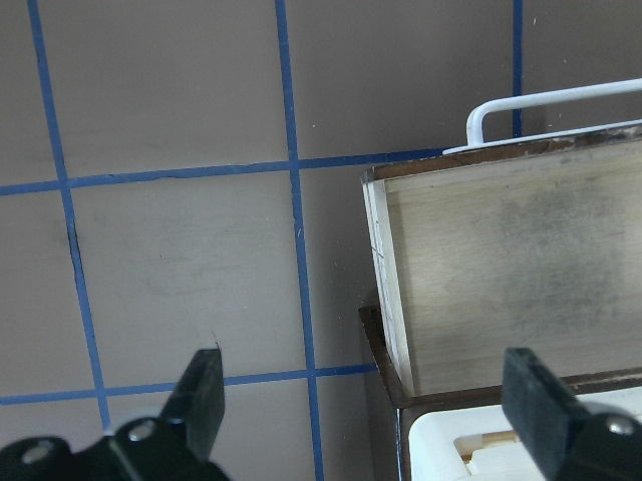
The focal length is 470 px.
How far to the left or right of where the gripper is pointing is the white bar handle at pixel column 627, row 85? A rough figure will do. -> 21 cm right
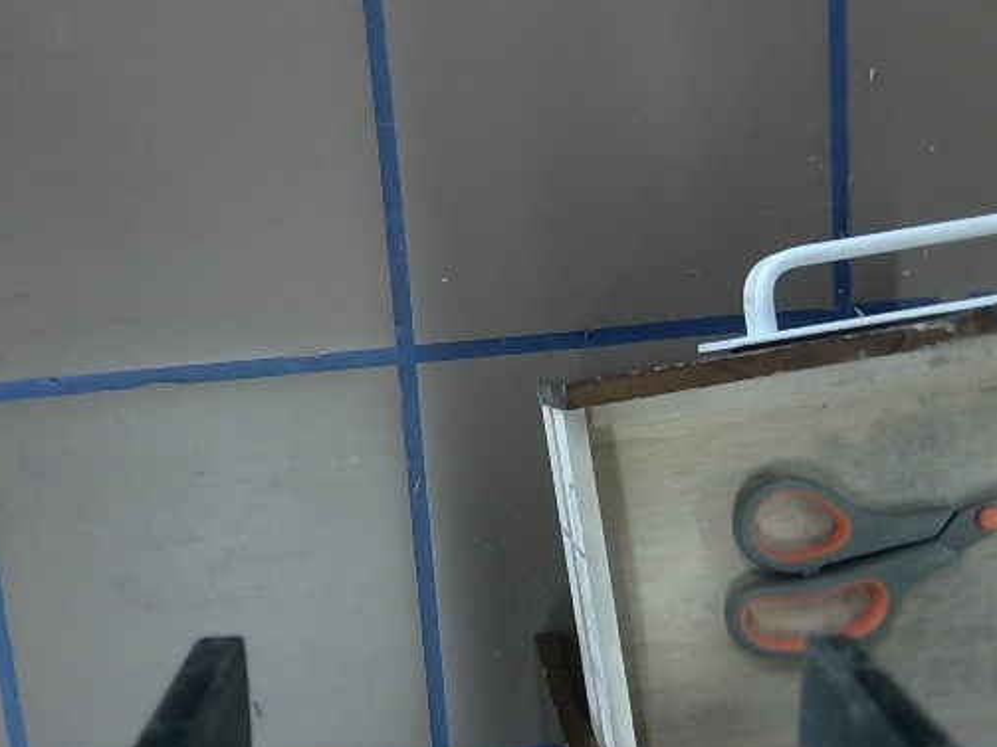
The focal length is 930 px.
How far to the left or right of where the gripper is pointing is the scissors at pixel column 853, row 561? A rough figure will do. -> 15 cm right
